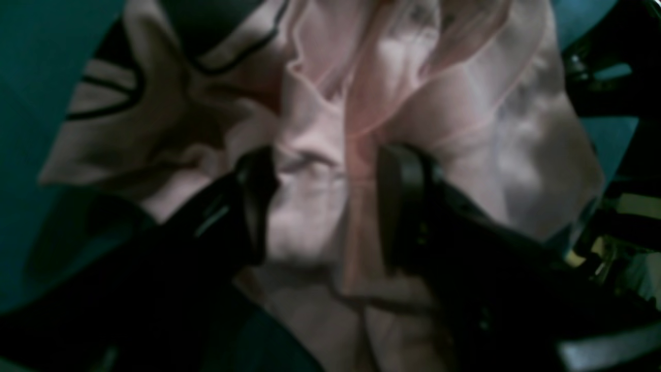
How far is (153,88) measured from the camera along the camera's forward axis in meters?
0.087

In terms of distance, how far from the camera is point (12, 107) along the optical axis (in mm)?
106

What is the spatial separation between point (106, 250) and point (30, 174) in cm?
4.1

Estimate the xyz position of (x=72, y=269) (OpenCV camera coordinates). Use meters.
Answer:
(-0.110, 0.034, 0.115)

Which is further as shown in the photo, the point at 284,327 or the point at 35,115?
the point at 284,327

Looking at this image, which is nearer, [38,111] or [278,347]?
[38,111]

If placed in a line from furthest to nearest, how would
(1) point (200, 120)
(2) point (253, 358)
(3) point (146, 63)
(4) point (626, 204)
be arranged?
(4) point (626, 204) → (2) point (253, 358) → (1) point (200, 120) → (3) point (146, 63)

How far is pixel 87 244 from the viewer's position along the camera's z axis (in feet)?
0.382

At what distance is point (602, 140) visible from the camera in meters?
0.241

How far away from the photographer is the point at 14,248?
0.354ft

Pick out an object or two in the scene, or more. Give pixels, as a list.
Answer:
- T-shirt (463, 128)

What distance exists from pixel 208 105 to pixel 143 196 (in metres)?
0.044

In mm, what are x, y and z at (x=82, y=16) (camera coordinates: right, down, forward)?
(-105, -71, 113)

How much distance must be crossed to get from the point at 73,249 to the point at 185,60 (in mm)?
94

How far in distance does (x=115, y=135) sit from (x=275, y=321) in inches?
4.33

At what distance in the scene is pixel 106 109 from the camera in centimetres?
8.2

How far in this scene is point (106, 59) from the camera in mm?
78

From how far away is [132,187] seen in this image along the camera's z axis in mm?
105
